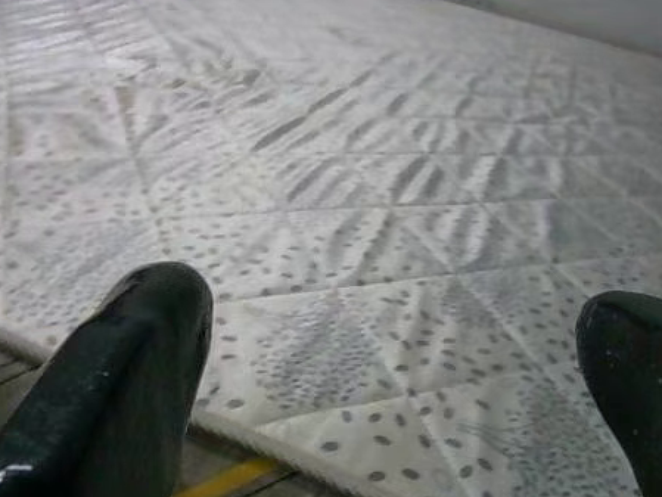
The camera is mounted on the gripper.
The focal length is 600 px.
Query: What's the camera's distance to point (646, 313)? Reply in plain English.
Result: The distance between the camera and point (646, 313) comes out to 0.084 metres.
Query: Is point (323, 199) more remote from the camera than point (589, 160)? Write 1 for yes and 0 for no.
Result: 0
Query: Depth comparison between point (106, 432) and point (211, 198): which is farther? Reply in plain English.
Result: Of point (106, 432) and point (211, 198), the one farther from the camera is point (211, 198).
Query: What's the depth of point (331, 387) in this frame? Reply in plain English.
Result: Relative to the camera, point (331, 387) sits at a depth of 0.325 metres.
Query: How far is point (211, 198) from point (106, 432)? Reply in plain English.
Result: Point (211, 198) and point (106, 432) are 0.422 metres apart.
